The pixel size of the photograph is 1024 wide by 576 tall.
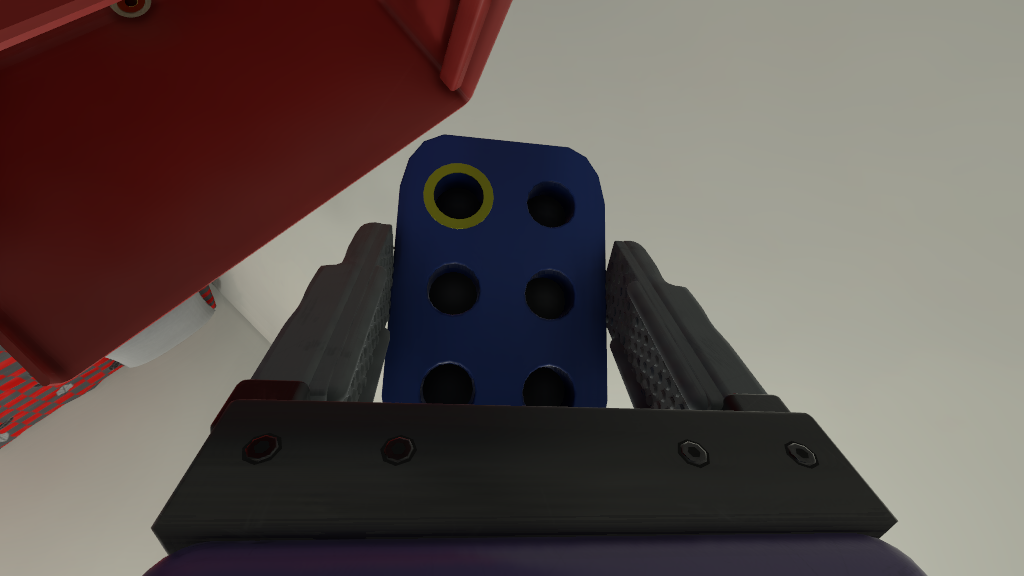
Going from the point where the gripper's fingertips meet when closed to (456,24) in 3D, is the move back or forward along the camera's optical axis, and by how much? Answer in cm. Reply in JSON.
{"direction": "forward", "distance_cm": 5.1}

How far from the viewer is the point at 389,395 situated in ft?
0.449

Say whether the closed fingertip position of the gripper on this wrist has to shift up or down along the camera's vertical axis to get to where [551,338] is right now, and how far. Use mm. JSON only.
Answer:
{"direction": "down", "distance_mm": 25}

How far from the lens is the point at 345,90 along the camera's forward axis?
0.750 ft

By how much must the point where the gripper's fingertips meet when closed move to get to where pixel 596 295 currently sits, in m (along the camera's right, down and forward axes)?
(0.034, 0.010, 0.000)

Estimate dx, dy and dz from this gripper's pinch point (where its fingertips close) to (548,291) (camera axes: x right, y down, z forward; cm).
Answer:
(1.8, 0.9, 1.2)

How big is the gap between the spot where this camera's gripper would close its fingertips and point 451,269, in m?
0.019

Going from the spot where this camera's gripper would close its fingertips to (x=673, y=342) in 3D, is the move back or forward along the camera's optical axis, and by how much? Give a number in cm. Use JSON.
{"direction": "back", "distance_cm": 4.9}

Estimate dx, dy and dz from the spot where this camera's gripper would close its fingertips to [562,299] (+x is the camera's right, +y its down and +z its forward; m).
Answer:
(0.023, 0.012, 0.012)

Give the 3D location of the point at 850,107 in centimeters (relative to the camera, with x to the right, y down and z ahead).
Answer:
(21.5, -11.5, 27.0)

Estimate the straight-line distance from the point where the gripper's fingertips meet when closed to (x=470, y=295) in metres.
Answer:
0.018

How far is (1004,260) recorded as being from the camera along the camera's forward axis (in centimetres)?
27.1

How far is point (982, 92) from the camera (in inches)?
9.18

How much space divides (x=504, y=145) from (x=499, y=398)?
3.61 inches

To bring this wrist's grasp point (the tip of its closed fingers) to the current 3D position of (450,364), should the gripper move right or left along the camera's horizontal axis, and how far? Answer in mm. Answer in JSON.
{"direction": "left", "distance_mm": 19}

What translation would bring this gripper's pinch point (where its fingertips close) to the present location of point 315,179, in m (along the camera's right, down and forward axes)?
(-0.097, -0.048, 0.064)

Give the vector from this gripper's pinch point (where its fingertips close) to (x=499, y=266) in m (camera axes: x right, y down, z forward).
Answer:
(-0.001, 0.000, -0.003)

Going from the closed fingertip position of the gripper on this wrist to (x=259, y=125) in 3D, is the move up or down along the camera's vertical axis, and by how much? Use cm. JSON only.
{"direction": "up", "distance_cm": 7.3}

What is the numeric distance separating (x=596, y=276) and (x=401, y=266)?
69 mm

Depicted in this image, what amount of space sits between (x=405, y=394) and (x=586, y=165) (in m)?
0.106
